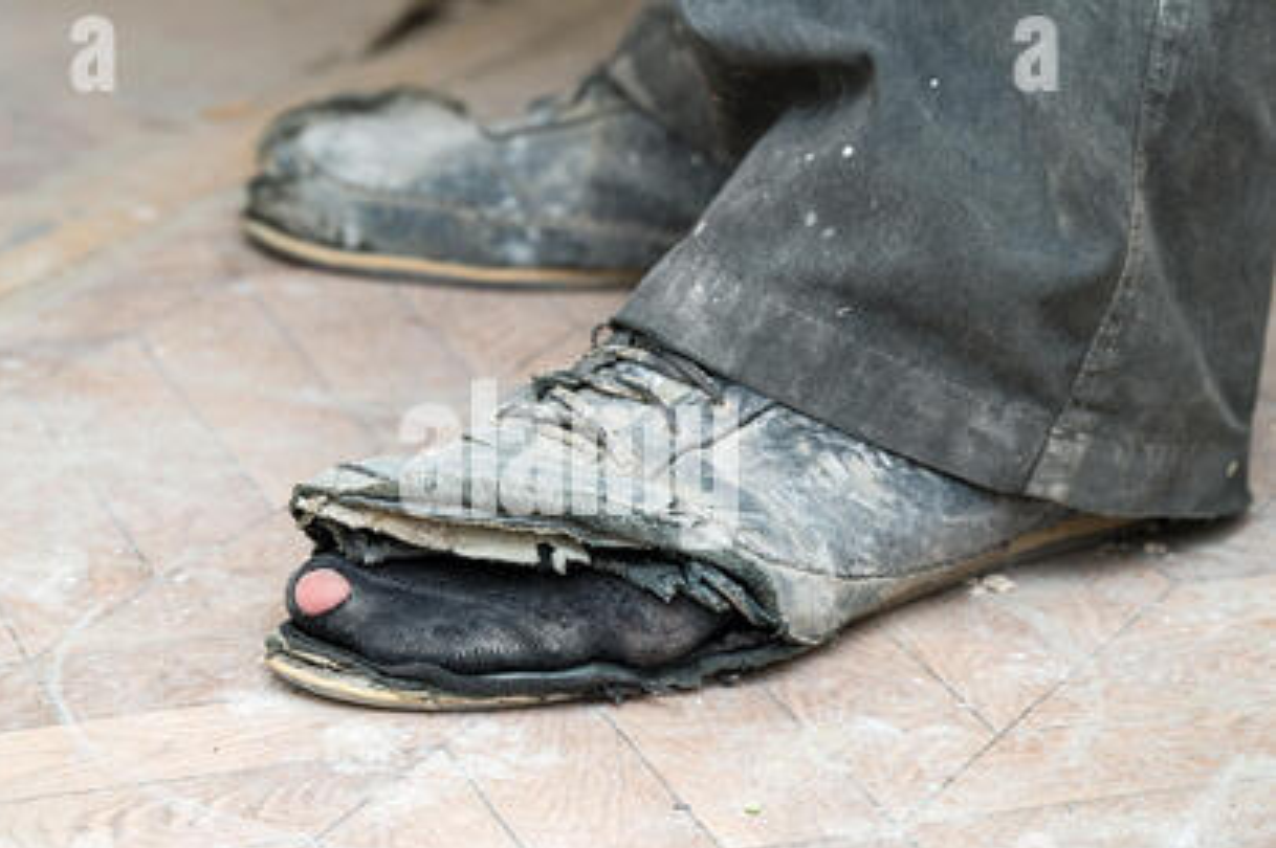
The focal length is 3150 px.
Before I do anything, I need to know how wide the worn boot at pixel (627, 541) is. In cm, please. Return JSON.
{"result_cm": 10.0}

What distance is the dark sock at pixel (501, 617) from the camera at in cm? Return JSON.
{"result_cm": 90.7}

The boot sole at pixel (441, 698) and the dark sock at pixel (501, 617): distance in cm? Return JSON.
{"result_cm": 2.9}

